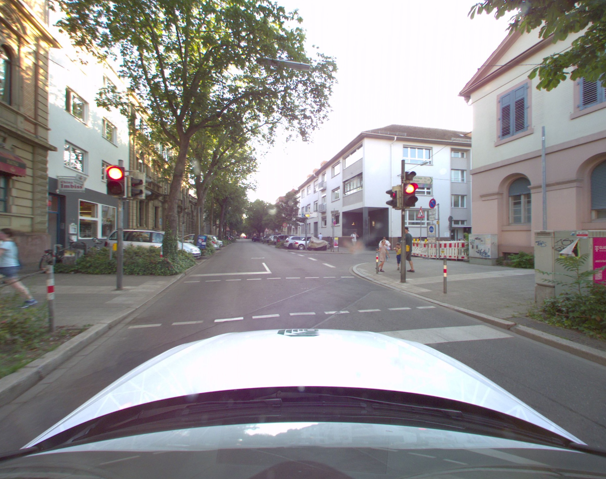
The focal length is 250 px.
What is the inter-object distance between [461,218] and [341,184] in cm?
1270

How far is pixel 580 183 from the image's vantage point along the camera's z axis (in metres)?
9.05

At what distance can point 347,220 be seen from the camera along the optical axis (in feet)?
94.8

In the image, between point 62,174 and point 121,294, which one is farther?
point 62,174

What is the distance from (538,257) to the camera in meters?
5.32

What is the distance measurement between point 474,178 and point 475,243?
128 inches

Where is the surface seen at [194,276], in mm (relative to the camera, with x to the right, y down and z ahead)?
(-4084, 1357, 9285)

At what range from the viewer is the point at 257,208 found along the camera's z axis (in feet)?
203

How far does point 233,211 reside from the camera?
41.9 meters

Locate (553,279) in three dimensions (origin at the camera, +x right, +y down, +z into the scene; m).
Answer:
(4.22, 0.67, 4.40)

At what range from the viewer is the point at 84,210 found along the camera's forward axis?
16308 mm

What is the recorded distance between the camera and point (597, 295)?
3939 mm

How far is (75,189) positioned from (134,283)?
8351 mm

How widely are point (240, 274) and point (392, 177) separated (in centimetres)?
1946

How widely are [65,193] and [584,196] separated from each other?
22.0m

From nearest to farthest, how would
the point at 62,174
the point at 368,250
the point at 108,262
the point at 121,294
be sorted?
1. the point at 121,294
2. the point at 108,262
3. the point at 62,174
4. the point at 368,250

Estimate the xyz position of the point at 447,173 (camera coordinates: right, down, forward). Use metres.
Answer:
(14.36, -6.52, 25.46)

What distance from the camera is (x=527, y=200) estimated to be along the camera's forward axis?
11.1 meters

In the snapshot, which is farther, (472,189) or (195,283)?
(472,189)

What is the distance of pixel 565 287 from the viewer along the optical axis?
4894 millimetres

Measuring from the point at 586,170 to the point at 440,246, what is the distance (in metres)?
7.01

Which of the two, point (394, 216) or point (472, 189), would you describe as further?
point (394, 216)

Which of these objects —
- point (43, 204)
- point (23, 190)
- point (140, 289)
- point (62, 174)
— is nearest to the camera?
point (140, 289)
